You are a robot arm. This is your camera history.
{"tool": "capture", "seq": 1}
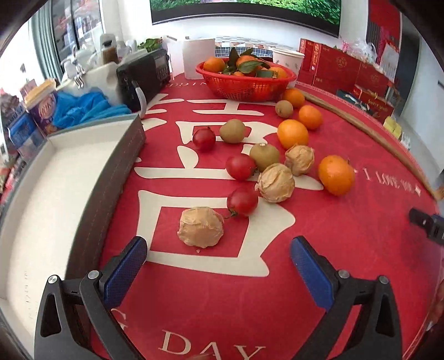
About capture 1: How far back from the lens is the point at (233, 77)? Approximately 19 centimeters
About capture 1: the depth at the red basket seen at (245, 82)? Approximately 19 centimeters
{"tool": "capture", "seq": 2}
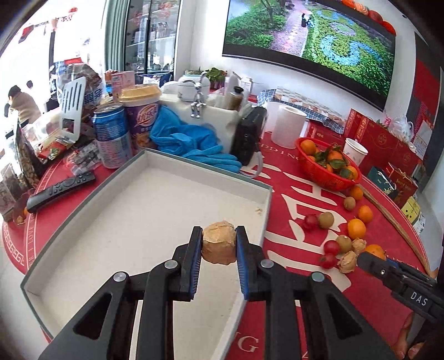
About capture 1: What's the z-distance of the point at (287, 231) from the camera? Approximately 12 centimeters
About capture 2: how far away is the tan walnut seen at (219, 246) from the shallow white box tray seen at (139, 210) Approximately 15 centimeters
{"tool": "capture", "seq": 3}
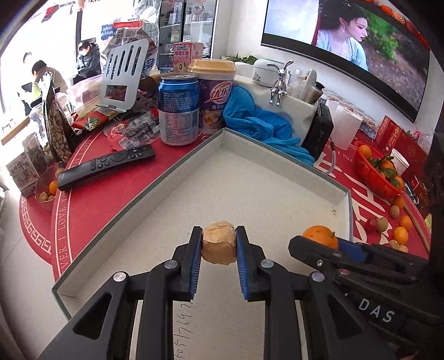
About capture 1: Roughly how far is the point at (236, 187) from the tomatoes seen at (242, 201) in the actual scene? Approximately 3 centimeters
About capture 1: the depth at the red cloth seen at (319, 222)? Approximately 12 centimeters
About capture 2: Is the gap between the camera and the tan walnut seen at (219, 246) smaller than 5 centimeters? No
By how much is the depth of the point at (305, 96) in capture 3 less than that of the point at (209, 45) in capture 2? 120 centimeters
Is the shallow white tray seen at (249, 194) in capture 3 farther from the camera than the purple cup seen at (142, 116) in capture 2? No
